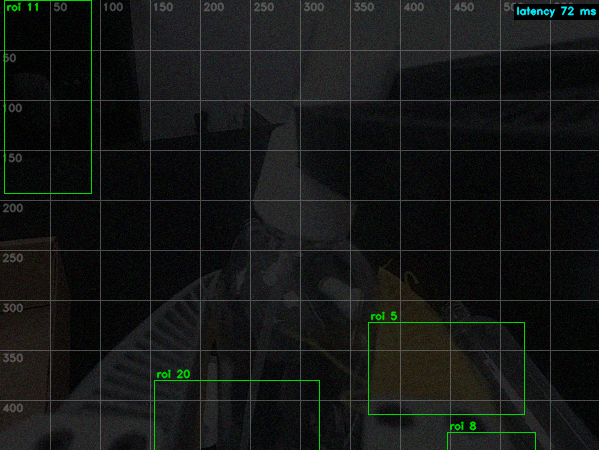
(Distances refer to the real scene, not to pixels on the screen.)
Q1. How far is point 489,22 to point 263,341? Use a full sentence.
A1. In the real scene, point 489,22 and point 263,341 are separated by 30 inches, point to point.

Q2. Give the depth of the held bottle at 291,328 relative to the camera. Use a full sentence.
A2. The held bottle at 291,328 is at a depth of 4 inches.

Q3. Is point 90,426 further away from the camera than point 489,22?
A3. no

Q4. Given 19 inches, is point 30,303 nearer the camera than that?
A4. yes

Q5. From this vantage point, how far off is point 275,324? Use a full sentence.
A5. Point 275,324 appears at a camera distance of 4 inches.

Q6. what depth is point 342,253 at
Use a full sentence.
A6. Point 342,253 appears at a camera distance of 4 inches.

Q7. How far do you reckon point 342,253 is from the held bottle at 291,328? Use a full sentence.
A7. A string stretched from point 342,253 to the held bottle at 291,328 would measure 1 inch.

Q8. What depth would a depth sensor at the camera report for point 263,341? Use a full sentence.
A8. From where the picture was taken, point 263,341 is about 4 inches away.

